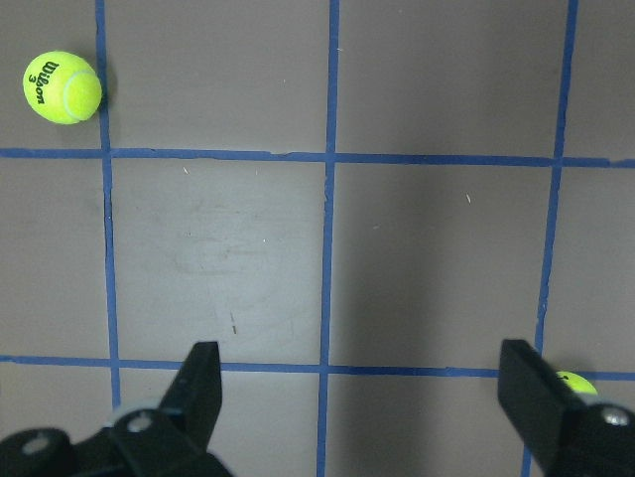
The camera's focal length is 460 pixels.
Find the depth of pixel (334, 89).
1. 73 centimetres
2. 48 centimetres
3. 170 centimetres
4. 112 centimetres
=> 2
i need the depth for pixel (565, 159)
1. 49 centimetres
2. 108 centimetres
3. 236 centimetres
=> 1
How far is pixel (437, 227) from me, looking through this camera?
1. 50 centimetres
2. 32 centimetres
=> 1
